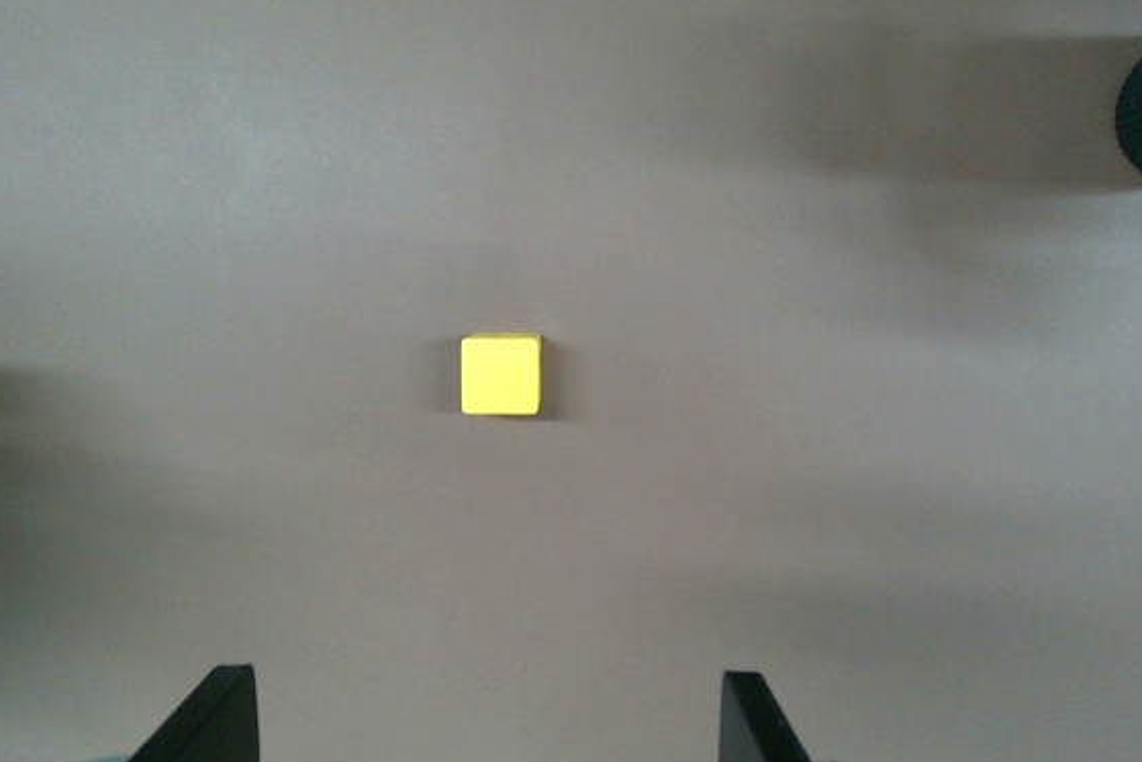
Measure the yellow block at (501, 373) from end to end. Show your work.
True size ≈ 5.2 cm
Opposite edges: (501, 334), (501, 413)
Size in the image = 413 - 334 = 79 px
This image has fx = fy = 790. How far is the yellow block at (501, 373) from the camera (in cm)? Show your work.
Depth = focal length * true size / size in the image = 790 * 5.2 / 79 = 52.0 cm
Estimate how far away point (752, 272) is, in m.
0.536
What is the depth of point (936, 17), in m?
0.505
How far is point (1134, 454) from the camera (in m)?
0.541
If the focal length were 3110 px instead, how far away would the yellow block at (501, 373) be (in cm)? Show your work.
Depth = focal length * true size / size in the image = 3110 * 5.2 / 79 = 204.7 cm
